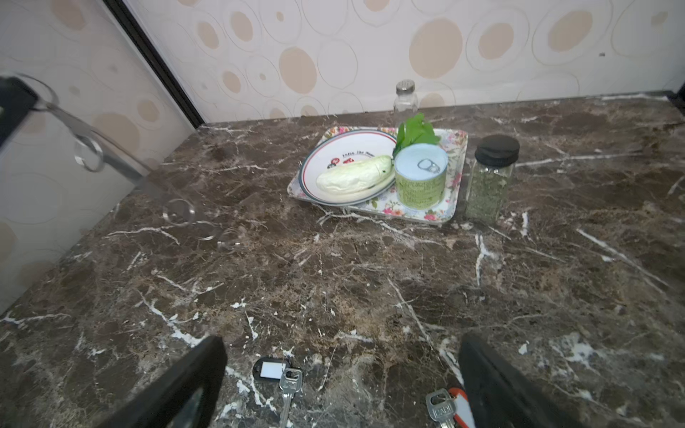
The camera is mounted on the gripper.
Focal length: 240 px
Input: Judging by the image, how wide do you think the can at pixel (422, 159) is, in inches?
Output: 2.6 inches.
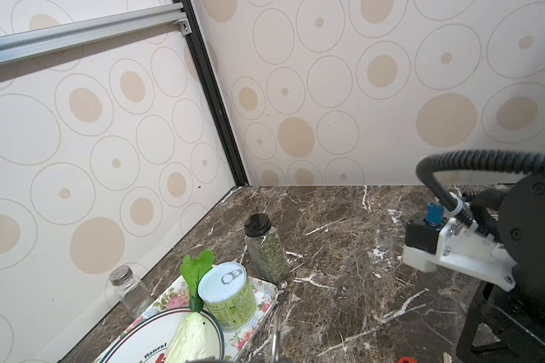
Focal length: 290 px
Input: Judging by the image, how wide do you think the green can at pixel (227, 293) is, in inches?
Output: 2.6 inches.
